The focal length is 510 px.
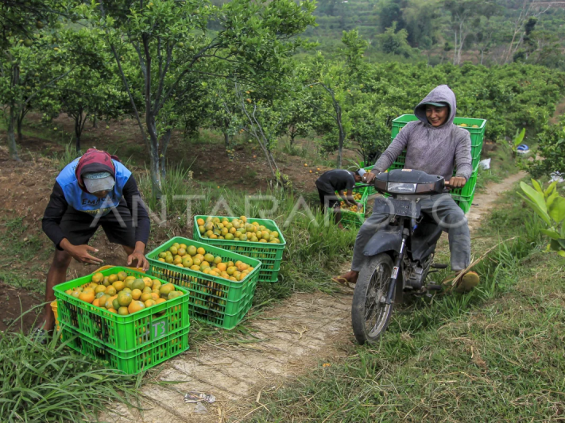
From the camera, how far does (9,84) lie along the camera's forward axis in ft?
29.3

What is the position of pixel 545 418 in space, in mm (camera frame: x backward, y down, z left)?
(-2844, 1163, -1475)

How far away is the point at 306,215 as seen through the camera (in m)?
6.48

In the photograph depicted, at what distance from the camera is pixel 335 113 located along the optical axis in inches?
408

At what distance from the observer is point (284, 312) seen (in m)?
4.79

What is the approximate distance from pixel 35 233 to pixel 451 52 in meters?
63.7

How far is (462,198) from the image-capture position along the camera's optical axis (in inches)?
210

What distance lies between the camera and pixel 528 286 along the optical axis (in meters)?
4.38

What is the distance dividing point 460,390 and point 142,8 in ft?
16.9

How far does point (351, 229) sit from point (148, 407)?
397 centimetres

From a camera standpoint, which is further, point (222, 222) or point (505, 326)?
point (222, 222)

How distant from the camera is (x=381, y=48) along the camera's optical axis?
57375 millimetres

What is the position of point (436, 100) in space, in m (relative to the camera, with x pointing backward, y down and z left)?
(-4.39, -0.96, -1.34)

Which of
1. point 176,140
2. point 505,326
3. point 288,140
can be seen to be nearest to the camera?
point 505,326

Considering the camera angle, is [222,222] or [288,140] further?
[288,140]

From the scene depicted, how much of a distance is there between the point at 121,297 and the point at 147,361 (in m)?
0.51

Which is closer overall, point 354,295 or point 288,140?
point 354,295

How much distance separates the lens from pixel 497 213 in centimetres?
888

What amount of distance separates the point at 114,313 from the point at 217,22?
400 centimetres

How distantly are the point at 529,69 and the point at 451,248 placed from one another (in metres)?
36.0

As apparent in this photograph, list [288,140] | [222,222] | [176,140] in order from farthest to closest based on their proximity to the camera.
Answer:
[288,140]
[176,140]
[222,222]

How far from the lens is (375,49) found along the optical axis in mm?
56339

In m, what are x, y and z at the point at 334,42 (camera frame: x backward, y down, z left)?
(-50.19, -16.79, -5.20)
